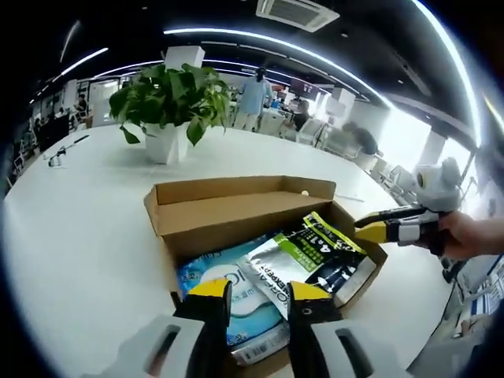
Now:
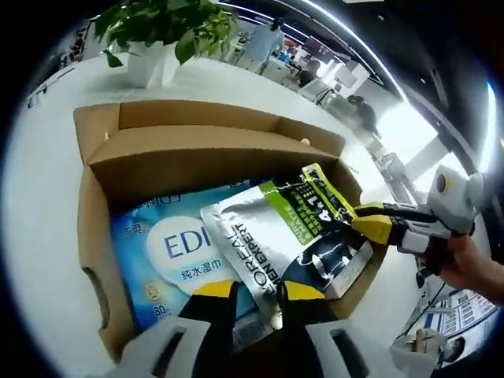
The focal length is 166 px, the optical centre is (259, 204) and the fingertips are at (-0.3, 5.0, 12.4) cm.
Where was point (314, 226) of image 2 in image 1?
[317, 257]
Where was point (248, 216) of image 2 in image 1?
[268, 259]
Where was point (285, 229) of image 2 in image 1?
[295, 264]
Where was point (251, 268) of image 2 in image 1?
[275, 291]
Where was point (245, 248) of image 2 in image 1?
[269, 280]
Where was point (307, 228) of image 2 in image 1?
[312, 260]
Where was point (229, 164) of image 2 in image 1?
[250, 226]
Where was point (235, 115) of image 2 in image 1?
[247, 184]
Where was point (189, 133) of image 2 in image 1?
[217, 207]
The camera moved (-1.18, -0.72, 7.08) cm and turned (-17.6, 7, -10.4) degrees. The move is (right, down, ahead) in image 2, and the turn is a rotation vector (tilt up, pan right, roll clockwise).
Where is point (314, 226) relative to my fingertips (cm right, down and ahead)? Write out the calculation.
Same point in image 1: (317, 257)
Lens distortion: too large to triangulate
Depth by eye ≈ 16.0 cm
Right of the camera ≈ 5.5 cm
Down from the camera ≈ 2.2 cm
From the fingertips = (right, down, depth) - fingertips = (5.5, 2.2, 16.0) - (-0.3, 5.0, 12.4) = (5.8, -2.8, 3.6) cm
Would the fingertips close on that exact spot? no
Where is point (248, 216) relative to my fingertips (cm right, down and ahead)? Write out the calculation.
Same point in image 1: (268, 259)
Lens distortion: too large to triangulate
Depth by eye ≈ 14.8 cm
Right of the camera = (x - centre x) * depth / focal length = (248 - 259) * 14.8 / 166 = -1.0 cm
Down from the camera = (y - centre y) * depth / focal length = (216 - 204) * 14.8 / 166 = 1.1 cm
From the fingertips = (right, down, depth) - fingertips = (-1.0, 1.1, 14.8) - (-0.3, 5.0, 12.4) = (-0.7, -3.9, 2.4) cm
Would the fingertips close on that exact spot? no
